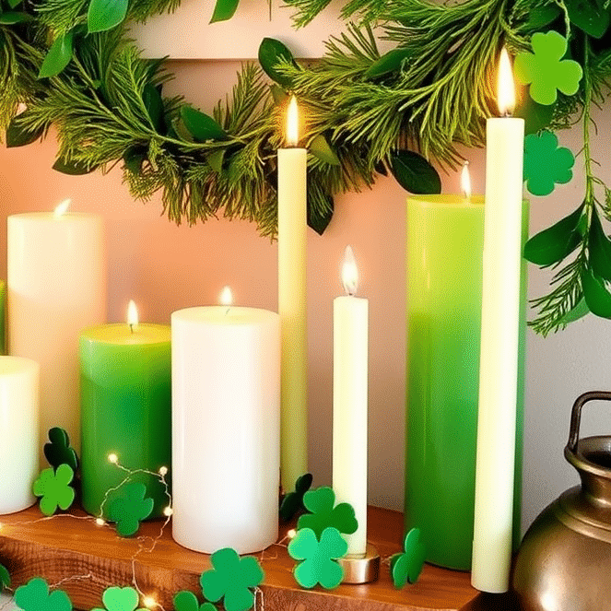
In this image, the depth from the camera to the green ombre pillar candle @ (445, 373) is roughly 120 centimeters.
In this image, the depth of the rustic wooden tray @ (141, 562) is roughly 121 centimeters.
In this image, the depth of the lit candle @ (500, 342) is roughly 115 centimeters.
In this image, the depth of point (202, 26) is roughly 140 centimeters.
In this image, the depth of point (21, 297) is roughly 139 centimeters.
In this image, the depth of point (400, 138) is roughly 131 centimeters.
